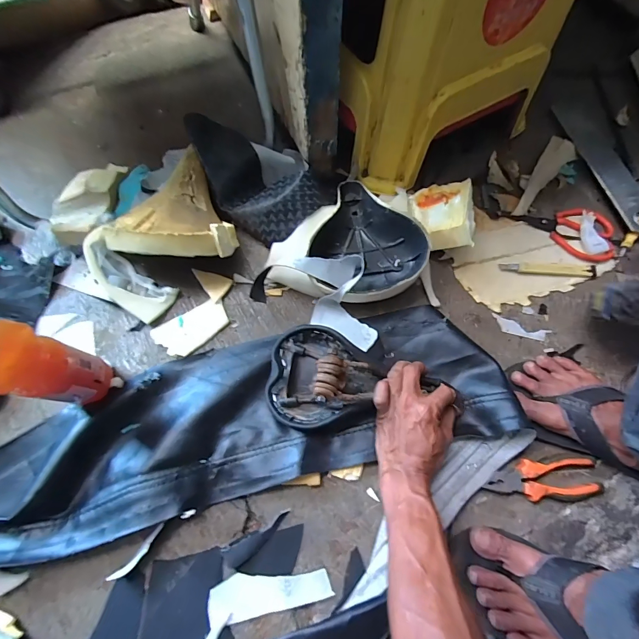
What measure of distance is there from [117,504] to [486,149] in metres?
0.822

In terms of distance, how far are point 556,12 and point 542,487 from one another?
2.089 ft

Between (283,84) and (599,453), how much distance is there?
68.2cm

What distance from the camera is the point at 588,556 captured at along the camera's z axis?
0.451 m

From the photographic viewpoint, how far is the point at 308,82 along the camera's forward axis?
462 mm

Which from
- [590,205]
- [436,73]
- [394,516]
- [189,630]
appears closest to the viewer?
[394,516]

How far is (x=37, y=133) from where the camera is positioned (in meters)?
0.650

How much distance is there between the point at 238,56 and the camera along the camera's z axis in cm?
72.3

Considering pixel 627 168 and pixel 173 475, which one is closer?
pixel 173 475

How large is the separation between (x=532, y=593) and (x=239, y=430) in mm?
391

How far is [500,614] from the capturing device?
0.406m

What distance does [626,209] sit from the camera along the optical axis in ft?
2.041

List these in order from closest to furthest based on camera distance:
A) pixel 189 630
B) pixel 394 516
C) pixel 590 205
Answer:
pixel 394 516 < pixel 189 630 < pixel 590 205

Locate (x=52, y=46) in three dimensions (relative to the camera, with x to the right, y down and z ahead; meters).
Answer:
(-0.549, -0.562, 0.736)

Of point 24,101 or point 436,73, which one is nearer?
point 436,73

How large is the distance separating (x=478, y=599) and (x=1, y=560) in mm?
539

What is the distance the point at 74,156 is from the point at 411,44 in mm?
580

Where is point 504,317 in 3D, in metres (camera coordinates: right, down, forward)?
(0.292, -0.004, 0.565)

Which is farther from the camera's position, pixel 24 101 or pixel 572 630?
pixel 24 101

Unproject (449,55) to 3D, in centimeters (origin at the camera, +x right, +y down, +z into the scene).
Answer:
(16.7, -34.0, 46.0)

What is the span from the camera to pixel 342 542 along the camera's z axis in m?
0.449

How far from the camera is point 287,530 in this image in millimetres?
449

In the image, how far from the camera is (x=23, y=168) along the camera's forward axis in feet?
2.039
